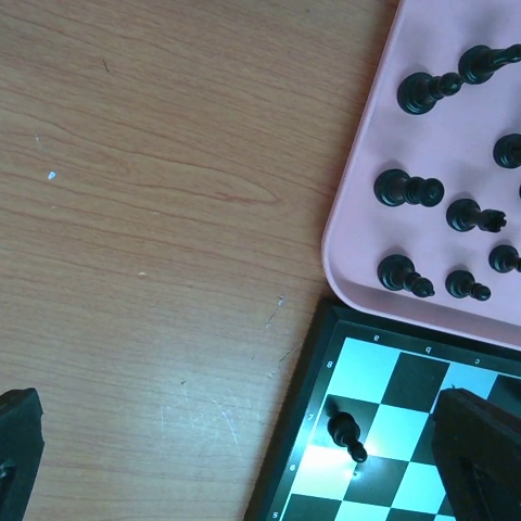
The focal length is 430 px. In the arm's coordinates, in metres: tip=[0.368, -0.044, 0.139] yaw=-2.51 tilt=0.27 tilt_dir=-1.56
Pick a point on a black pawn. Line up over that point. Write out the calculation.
Black pawn: pixel (346, 431)
Going straight down, the gripper lands at: (197, 279)
Gap right in the picture ≈ 0.076 m
Gap up in the picture ≈ -0.081 m
Picture right, in the arm's axes = (cos(yaw), sin(yaw)) = (cos(-2.51), sin(-2.51)) = (-0.807, -0.590)
Picture up, in the arm's axes = (-sin(yaw), cos(yaw)) = (0.590, -0.807)
Move = gap right × picture right + gap up × picture up = 0.076 × (-0.807, -0.590) + (-0.081) × (0.590, -0.807) = (-0.109, 0.021) m
New position = tip + move = (0.368, -0.044) + (-0.109, 0.021) = (0.259, -0.023) m
Distance to move = √((-0.109)² + 0.021²) = 0.111 m
Lined up already (within 0.02 m)? 0.111 ≥ 0.02, so no
